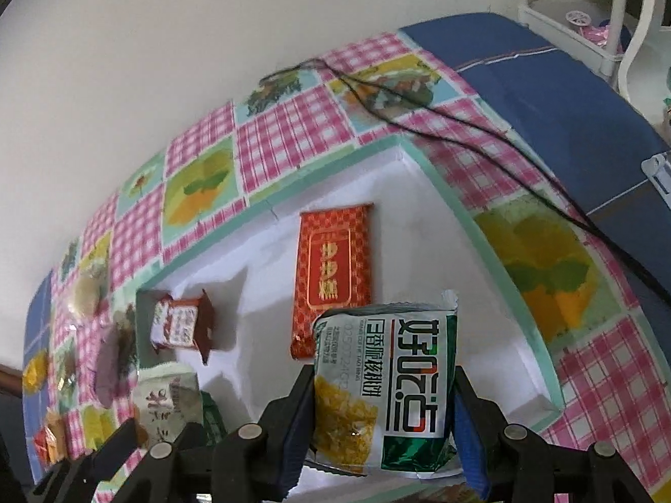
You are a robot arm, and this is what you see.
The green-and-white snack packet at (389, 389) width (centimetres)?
4.7 centimetres
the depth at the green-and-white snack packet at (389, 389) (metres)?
0.101 metres
